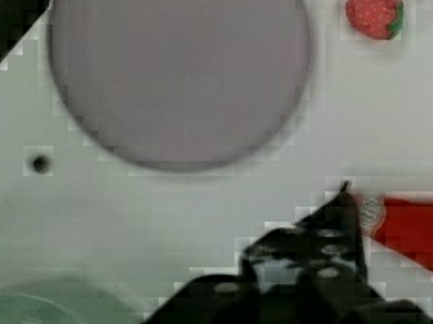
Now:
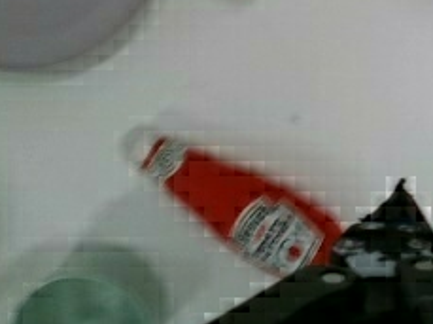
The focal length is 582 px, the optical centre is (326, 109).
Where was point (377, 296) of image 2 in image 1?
on the gripper
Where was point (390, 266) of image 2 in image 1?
on the gripper
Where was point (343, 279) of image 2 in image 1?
on the gripper
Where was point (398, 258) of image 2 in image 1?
on the gripper
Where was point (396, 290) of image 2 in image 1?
on the gripper
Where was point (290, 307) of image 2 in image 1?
on the gripper
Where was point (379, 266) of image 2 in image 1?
on the gripper
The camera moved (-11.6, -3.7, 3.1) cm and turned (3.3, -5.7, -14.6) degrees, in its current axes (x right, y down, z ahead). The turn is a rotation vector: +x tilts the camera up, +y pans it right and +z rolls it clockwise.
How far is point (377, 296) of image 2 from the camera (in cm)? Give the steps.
In image 1: it moves with the camera, so can't triangulate
Estimated depth: about 10.1 cm
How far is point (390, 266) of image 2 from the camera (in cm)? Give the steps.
In image 1: it moves with the camera, so can't triangulate
Estimated depth: about 11.2 cm
